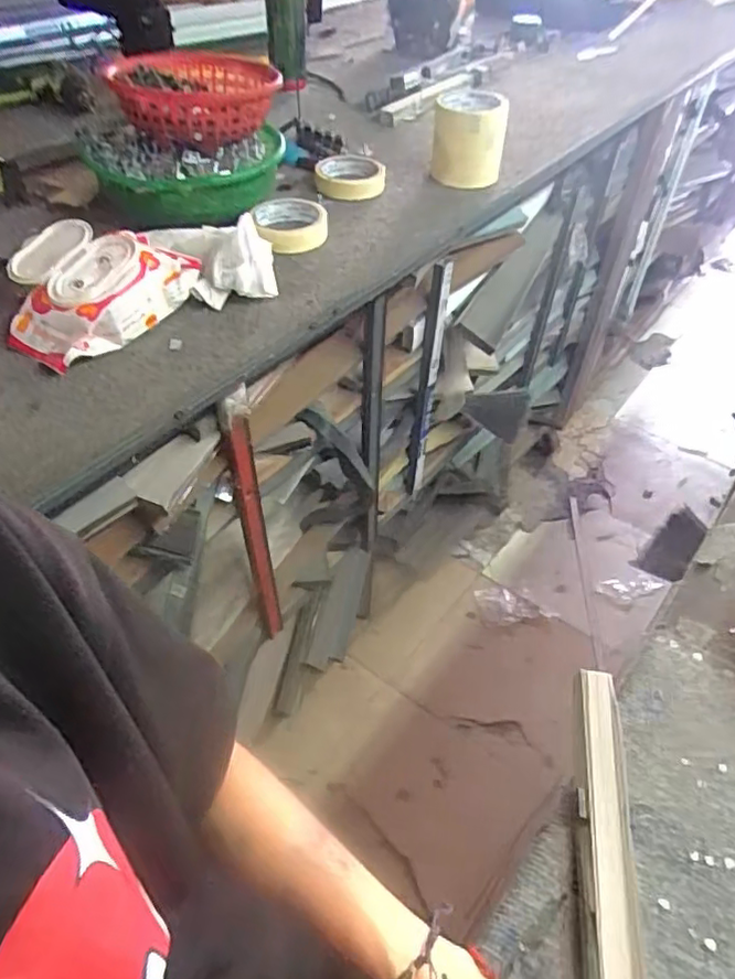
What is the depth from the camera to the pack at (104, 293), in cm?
64.7
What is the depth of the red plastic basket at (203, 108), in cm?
77.1
